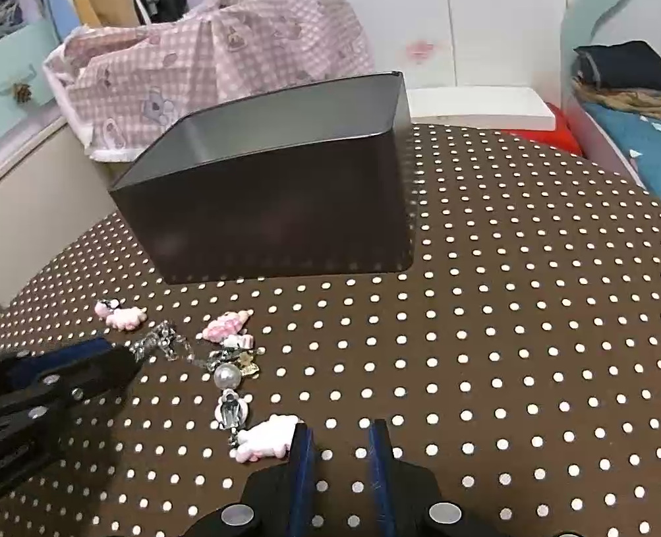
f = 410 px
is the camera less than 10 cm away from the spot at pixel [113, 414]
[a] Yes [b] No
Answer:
b
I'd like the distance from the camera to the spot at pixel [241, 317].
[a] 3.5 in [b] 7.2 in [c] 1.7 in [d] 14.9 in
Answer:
b
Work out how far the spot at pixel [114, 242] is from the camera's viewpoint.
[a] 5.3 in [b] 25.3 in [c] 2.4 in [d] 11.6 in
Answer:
d
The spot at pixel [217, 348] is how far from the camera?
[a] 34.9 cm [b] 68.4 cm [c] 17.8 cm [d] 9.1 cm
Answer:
c
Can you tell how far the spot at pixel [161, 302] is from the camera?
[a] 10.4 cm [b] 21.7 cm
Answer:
b
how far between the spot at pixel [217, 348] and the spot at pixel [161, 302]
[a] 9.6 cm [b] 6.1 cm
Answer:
b
